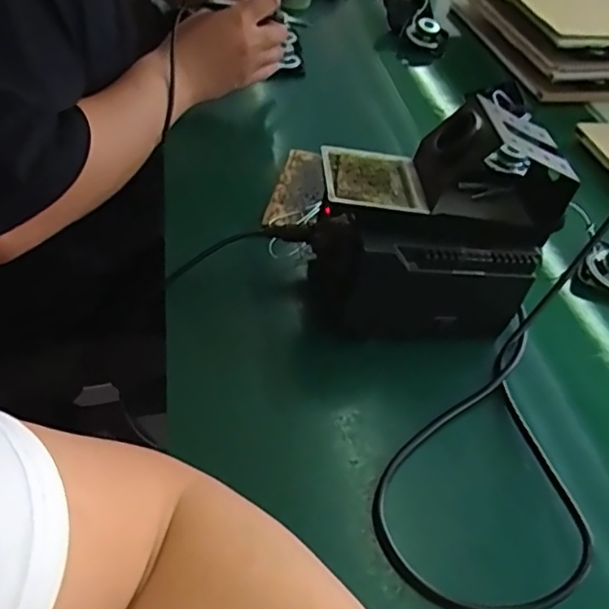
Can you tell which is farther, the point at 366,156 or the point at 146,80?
the point at 146,80

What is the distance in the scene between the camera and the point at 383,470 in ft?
1.28

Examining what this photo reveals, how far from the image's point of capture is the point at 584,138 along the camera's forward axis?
0.72 m

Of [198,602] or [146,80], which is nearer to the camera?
[198,602]

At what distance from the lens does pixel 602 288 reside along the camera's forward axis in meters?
0.55

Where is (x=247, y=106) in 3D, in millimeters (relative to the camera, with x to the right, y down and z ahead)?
(-72, -252, 759)

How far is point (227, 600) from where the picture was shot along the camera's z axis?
9.89 inches

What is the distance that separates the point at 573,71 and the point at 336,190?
527 mm

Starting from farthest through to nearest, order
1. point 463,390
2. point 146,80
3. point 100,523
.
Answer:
point 146,80, point 463,390, point 100,523

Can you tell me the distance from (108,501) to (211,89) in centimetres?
49.9

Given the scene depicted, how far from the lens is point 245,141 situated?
0.69m

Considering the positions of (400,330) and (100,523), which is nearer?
(100,523)

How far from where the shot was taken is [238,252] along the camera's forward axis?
49.5 centimetres

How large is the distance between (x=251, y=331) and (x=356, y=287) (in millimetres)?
100

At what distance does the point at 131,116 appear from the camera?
1.850 feet

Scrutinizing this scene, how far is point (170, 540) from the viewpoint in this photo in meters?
0.26

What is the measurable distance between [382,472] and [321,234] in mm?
183

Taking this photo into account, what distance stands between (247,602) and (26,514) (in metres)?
0.11

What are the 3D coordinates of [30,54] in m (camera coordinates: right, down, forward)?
(-0.433, -0.396, 0.931)

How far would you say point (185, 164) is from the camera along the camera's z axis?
2.254 feet

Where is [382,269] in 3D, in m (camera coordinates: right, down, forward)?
(0.056, -0.025, 0.433)

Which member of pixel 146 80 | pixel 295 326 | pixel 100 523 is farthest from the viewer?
pixel 146 80

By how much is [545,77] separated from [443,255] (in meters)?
0.47
